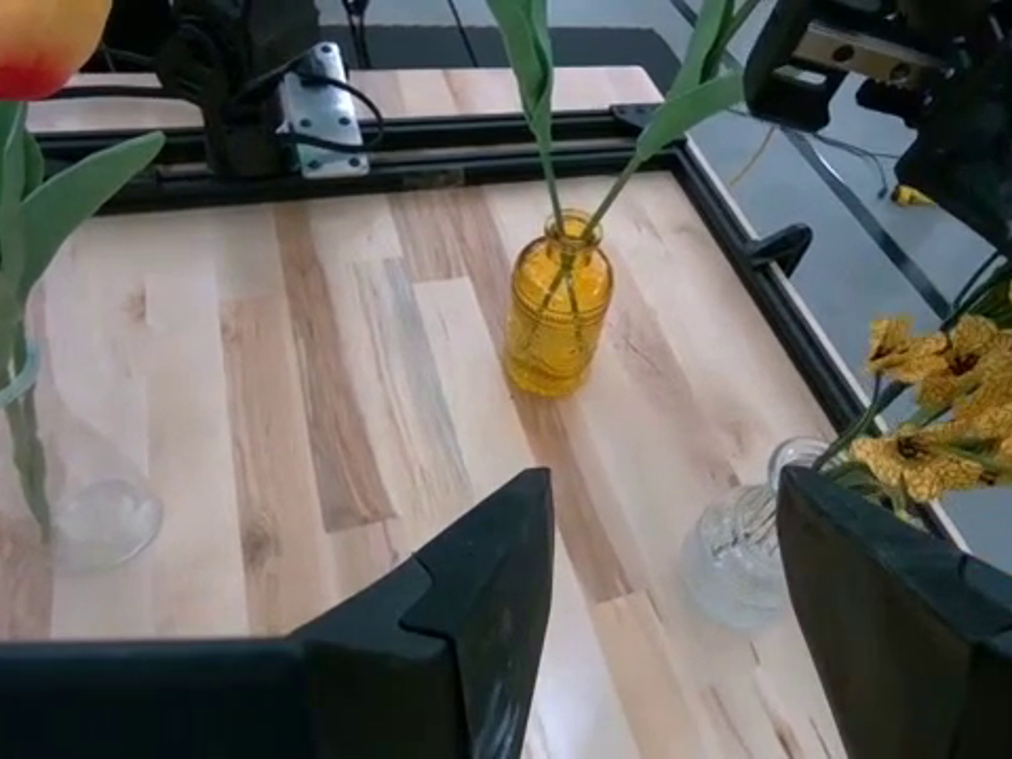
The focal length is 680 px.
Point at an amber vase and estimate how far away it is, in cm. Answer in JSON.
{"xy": [563, 270], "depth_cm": 42.3}
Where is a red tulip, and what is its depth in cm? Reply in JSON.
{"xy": [7, 49], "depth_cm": 14.7}
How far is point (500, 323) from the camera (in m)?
0.52
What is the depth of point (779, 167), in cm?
236.2
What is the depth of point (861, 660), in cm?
7.8
